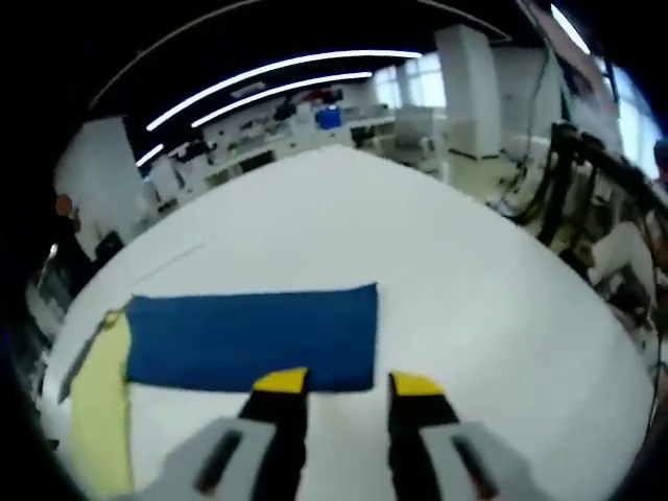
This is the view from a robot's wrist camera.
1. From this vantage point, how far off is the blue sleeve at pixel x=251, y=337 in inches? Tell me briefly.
6.4 in.
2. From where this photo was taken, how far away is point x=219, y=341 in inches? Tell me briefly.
Approximately 6.5 in.
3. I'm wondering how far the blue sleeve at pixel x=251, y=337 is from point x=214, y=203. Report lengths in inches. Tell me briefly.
It comes to 23.6 in.
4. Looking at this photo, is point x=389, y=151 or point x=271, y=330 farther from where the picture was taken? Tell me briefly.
The farther one is point x=389, y=151.
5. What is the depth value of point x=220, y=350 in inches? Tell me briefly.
Estimated at 6.2 in.
